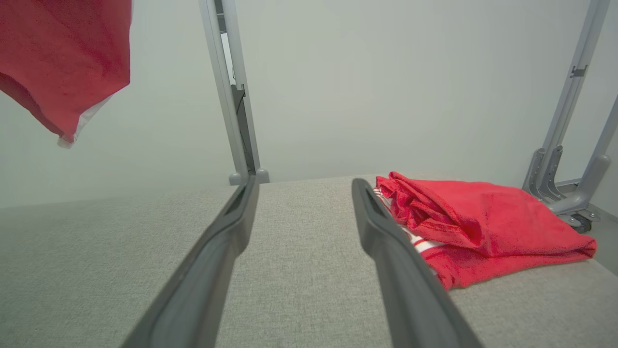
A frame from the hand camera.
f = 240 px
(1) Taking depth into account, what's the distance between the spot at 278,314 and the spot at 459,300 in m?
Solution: 0.155 meters
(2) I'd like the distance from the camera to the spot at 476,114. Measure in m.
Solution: 0.719 meters
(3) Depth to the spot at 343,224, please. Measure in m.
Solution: 0.294 meters
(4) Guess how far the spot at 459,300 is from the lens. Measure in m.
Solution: 0.198 meters
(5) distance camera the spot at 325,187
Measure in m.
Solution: 0.394 meters
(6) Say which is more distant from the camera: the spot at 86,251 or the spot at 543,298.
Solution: the spot at 86,251
